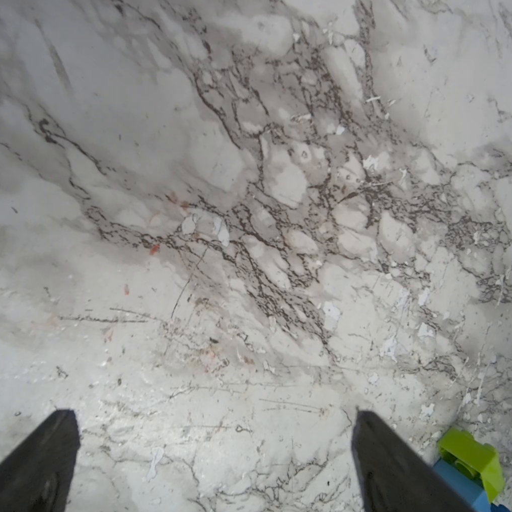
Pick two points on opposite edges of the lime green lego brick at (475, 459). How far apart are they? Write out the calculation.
True size ≈ 2.8 cm
Opposite edges: (463, 474), (489, 445)
Size in pixels = √((489 - 463)² + (474 - 445)²) = 39 px
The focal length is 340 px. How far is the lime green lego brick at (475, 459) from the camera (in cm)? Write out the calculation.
Depth = focal length × true size / size in pixels = 340 × 2.8 / 39 = 24.4 cm
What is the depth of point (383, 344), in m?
0.23
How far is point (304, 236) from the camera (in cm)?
19.4
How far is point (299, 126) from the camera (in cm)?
18.5
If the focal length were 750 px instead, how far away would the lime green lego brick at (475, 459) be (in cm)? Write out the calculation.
Depth = focal length × true size / size in pixels = 750 × 2.8 / 39 = 53.8 cm
